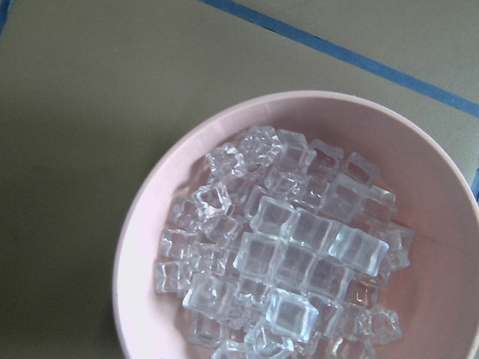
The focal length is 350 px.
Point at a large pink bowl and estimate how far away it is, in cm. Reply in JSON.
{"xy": [432, 295], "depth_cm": 22.0}
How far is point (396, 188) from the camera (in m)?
0.234
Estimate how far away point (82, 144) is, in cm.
26.7
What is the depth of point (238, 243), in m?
0.226
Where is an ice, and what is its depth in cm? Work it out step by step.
Position in the image: (356, 248)
Opposite edges: (335, 239), (381, 261)
Size in the image = √((381 − 335)² + (261 − 239)²) = 51 px
Actual size ≈ 3.1 cm
Depth = focal length × actual size ÷ size in the image = 350 × 3.1 ÷ 51 = 21.3 cm
